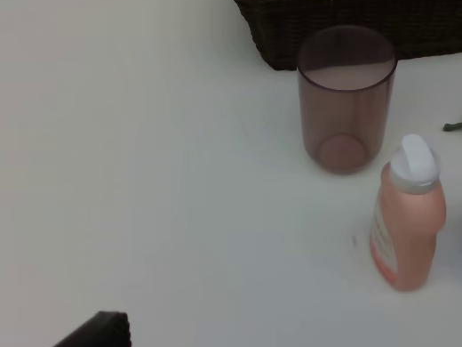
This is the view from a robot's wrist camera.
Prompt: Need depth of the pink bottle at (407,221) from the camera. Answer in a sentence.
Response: The range from the camera to the pink bottle at (407,221) is 25.6 centimetres.

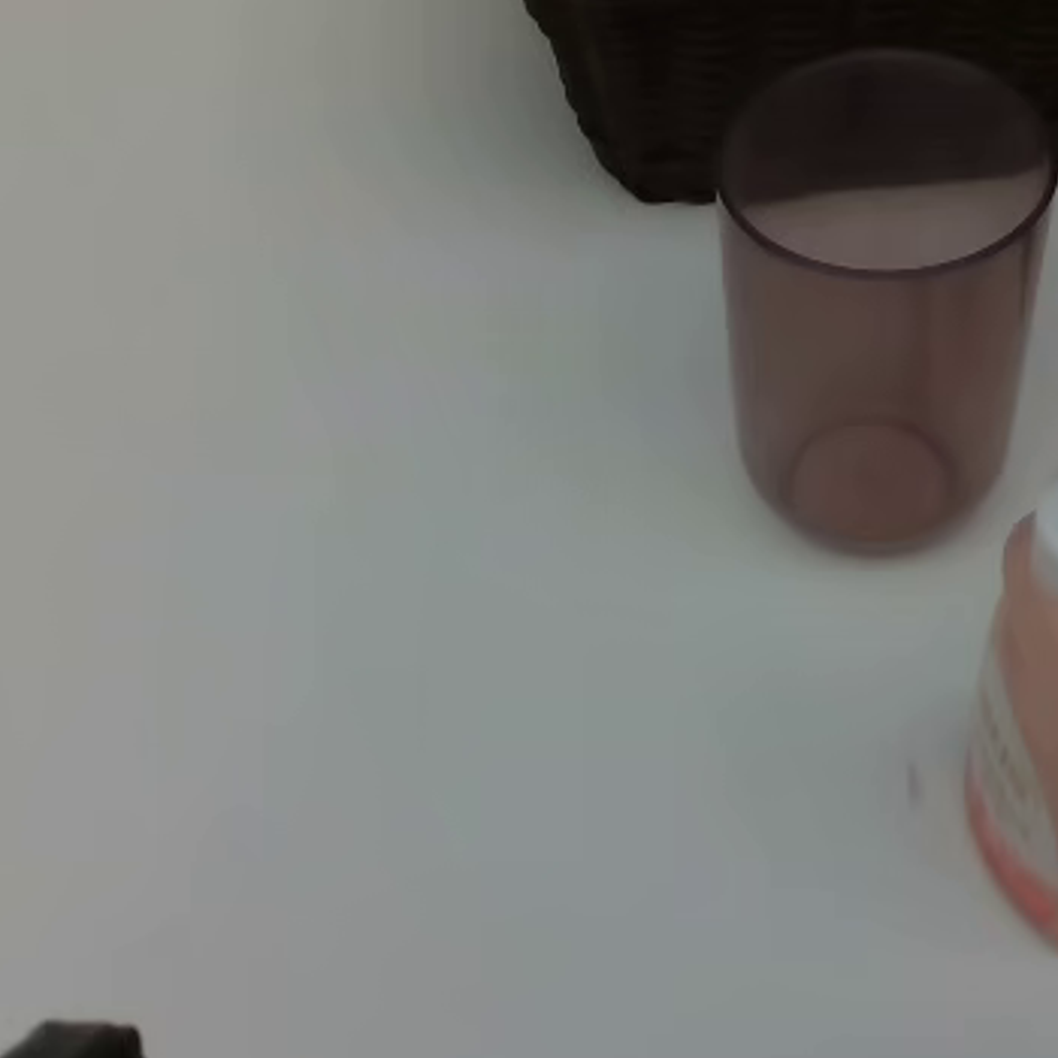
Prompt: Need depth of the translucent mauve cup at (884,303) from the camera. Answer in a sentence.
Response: The range from the camera to the translucent mauve cup at (884,303) is 29.6 centimetres.

